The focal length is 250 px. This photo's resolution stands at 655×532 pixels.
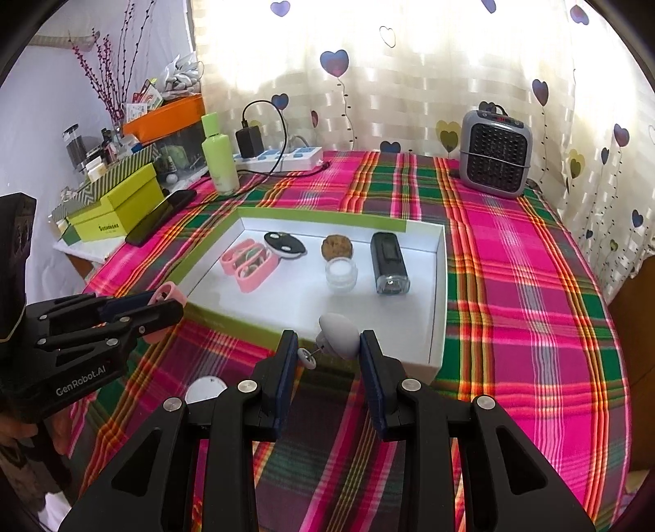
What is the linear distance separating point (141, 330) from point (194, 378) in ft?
0.24

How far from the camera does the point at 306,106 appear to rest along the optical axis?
0.50 metres

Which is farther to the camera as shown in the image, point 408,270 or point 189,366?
point 408,270

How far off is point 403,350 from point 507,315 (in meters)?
0.10

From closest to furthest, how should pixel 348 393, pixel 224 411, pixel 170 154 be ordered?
1. pixel 224 411
2. pixel 348 393
3. pixel 170 154

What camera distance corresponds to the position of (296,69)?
0.43 m

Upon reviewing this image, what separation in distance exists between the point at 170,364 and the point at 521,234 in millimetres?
421

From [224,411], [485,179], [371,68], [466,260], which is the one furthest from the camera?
[371,68]

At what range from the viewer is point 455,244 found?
249mm

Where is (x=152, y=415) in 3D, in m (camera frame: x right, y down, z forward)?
(-0.053, 0.043, 0.055)

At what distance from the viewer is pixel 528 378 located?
0.440ft

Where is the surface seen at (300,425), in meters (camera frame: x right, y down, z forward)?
(-0.017, 0.099, 0.145)

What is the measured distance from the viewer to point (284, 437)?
13.9 centimetres

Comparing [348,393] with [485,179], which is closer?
[348,393]

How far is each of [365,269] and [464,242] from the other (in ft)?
0.40

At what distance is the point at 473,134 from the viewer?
28.2 centimetres

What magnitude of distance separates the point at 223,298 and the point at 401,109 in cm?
49.8

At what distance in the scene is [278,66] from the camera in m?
0.44

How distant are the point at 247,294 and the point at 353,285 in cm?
10.1

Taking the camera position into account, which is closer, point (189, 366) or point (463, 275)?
point (189, 366)

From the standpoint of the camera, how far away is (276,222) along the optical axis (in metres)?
0.29

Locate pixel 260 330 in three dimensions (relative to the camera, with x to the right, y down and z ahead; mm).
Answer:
(-45, 38, 165)

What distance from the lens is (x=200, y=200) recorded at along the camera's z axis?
0.42 metres
